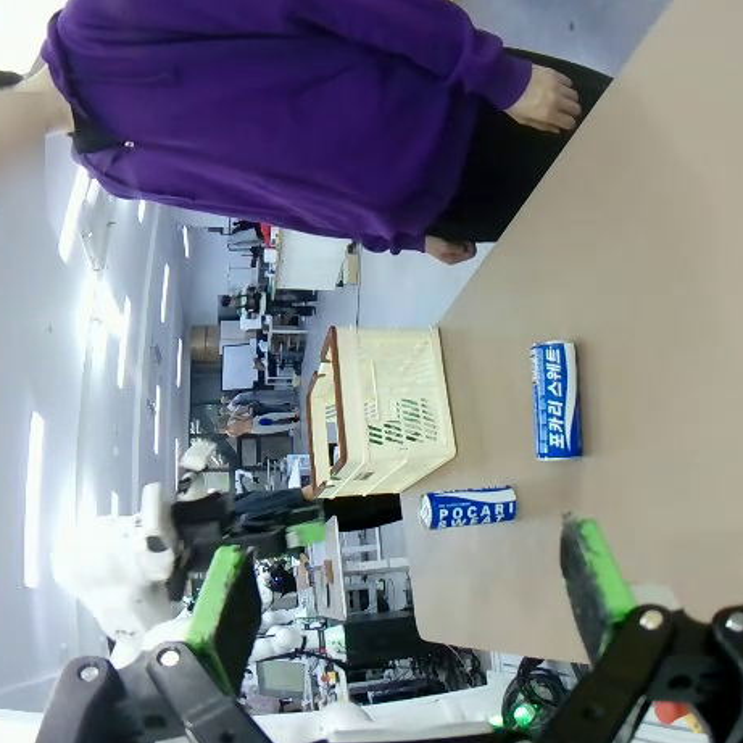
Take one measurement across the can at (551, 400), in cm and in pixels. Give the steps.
True span ≈ 4.7 cm
Edge pixels: (534, 402), (579, 399)
Apparent span = √((579 - 534)² + (402 - 399)²) = 45 px
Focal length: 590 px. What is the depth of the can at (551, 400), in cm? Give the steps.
Distance = focal length × true span / apparent span = 590 × 4.7 / 45 = 61.6 cm
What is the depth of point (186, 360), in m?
4.781
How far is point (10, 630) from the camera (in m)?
2.366
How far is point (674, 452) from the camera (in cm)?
45.6
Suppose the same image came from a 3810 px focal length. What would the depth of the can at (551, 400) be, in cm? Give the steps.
Distance = focal length × true span / apparent span = 3810 × 4.7 / 45 = 397.9 cm
